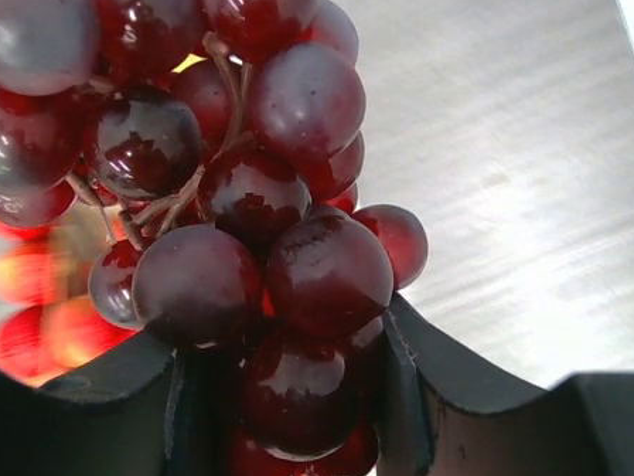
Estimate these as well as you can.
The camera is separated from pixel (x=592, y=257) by 12.4 inches.
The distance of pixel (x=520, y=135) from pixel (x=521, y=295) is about 3.6 inches.
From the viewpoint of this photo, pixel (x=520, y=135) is 12.1 inches away.
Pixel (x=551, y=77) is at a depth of 11.8 inches.
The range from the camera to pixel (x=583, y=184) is 12.1 inches.
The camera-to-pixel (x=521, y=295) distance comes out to 12.7 inches.
